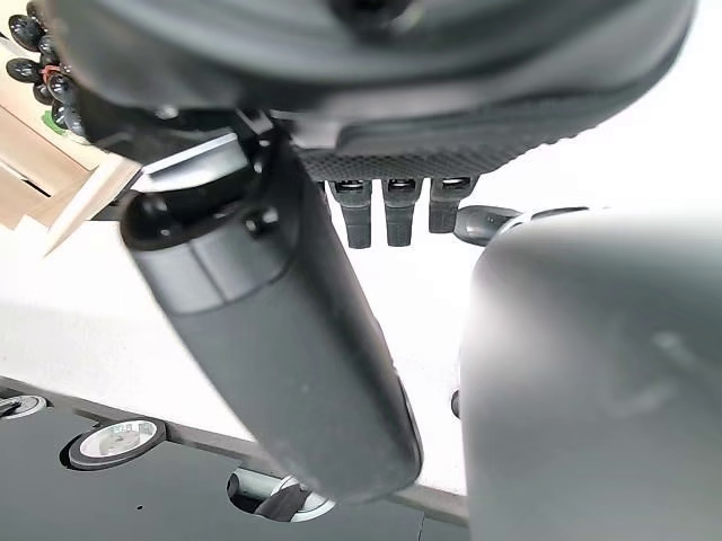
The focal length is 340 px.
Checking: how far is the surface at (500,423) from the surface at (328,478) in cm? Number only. 4.4
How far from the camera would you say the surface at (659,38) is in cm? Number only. 4.6
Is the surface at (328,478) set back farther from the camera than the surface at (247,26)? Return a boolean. true
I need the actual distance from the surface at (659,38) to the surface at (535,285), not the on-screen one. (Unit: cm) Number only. 6.5
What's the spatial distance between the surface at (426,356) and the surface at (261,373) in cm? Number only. 61.6
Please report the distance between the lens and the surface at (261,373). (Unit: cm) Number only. 6.5
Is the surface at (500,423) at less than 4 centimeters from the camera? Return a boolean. false
